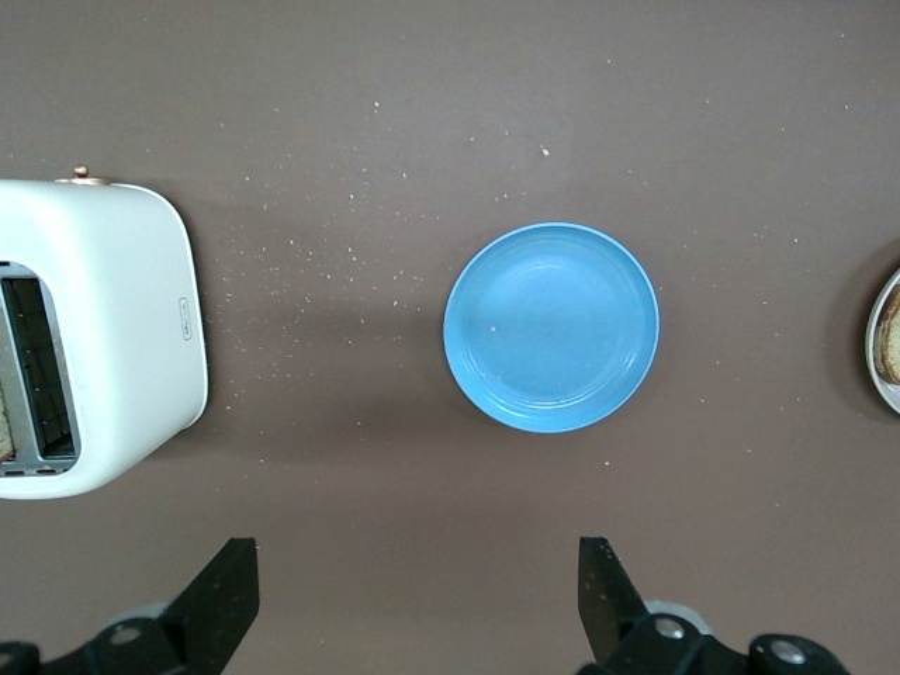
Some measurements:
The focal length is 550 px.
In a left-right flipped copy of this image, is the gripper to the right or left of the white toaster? Left
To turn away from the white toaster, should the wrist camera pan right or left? Right
